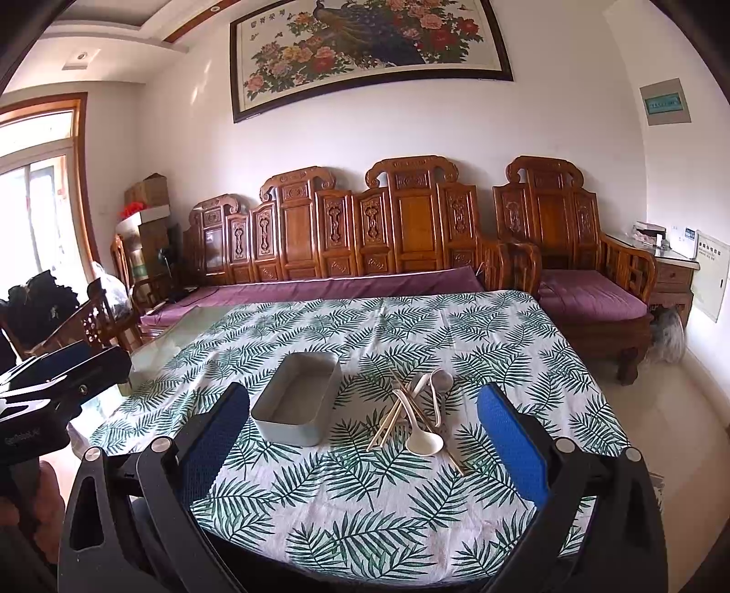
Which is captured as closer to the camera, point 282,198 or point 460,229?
point 460,229

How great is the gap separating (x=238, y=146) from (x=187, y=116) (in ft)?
2.241

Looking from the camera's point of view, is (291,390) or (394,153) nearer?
(291,390)

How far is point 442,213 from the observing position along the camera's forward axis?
1435mm

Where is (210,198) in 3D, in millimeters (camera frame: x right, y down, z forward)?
(-1145, -819, 1766)

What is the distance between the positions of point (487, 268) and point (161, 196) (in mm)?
2424

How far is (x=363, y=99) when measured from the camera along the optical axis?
1.322 m

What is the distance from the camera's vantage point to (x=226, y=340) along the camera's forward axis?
79.9cm

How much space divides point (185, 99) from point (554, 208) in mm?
2777

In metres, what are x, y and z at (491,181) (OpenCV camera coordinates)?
(0.728, -0.719, 1.368)

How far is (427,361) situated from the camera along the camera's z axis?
595 mm

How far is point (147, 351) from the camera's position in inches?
30.65

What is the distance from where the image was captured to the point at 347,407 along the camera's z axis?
49.9 centimetres

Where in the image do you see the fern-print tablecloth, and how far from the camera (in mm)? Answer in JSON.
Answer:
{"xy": [365, 502], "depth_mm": 313}

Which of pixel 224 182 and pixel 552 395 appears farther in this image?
pixel 224 182

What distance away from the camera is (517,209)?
1329 millimetres

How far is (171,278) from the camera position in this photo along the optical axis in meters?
1.673

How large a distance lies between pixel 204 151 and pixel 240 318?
157.7 centimetres
